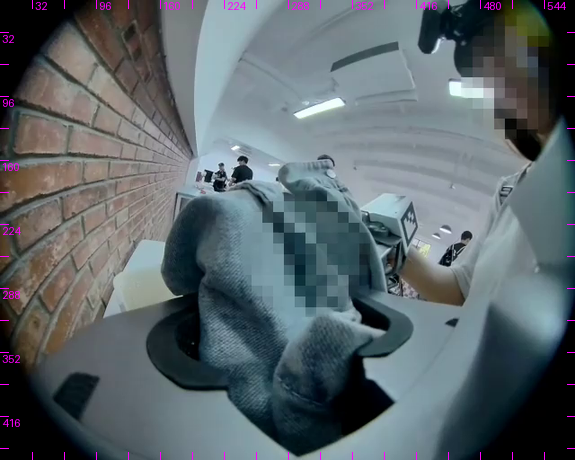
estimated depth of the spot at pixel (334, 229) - 0.3 feet
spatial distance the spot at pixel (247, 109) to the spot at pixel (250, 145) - 2.8 feet
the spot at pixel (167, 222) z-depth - 4.1 feet
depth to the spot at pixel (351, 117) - 7.6 feet
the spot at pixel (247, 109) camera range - 7.9 feet
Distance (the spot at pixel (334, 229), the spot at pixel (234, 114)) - 11.6 feet
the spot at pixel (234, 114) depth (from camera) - 7.7 feet
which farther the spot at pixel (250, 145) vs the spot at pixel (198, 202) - The spot at pixel (250, 145)
